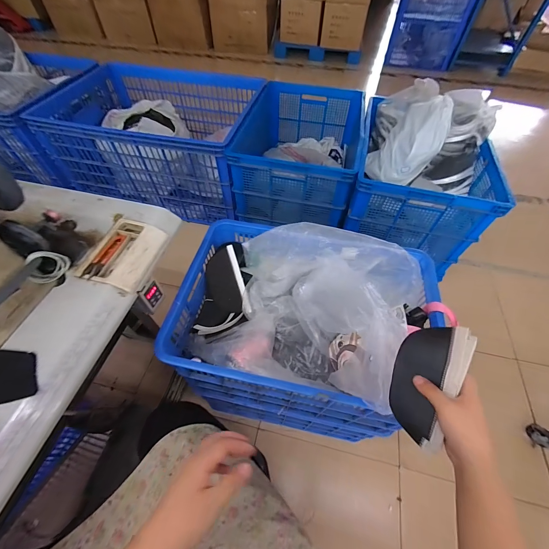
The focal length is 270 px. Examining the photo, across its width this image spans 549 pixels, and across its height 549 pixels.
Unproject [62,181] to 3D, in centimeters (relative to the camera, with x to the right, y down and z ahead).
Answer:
(-128.1, -56.5, 160.8)

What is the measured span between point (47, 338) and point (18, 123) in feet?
5.19

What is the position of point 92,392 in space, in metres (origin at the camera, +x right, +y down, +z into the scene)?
(-0.662, 0.430, 0.969)

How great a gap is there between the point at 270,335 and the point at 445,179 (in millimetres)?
1177

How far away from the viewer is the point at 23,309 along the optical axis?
0.43 m

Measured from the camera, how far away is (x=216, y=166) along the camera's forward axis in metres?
1.23

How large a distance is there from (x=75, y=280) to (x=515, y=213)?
244.8cm

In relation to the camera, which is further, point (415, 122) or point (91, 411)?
point (415, 122)

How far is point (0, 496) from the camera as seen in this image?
12.37 inches

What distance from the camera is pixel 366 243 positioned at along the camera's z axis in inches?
26.24

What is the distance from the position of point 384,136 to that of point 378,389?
1251 mm

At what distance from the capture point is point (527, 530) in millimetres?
933

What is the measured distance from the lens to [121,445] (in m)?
0.82

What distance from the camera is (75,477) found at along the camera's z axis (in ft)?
2.81

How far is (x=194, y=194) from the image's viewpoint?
1430 millimetres

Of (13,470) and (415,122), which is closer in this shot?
(13,470)

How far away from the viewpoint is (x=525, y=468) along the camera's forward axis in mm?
955

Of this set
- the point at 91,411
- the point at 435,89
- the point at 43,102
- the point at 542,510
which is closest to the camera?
the point at 91,411

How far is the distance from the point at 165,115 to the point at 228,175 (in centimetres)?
86.1

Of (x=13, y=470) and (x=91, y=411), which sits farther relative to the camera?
(x=91, y=411)

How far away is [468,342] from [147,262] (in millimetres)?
549

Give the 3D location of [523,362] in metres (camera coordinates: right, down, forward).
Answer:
(1.392, 0.492, 1.491)

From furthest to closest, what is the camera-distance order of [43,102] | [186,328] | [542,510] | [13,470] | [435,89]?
[43,102] → [435,89] → [542,510] → [186,328] → [13,470]
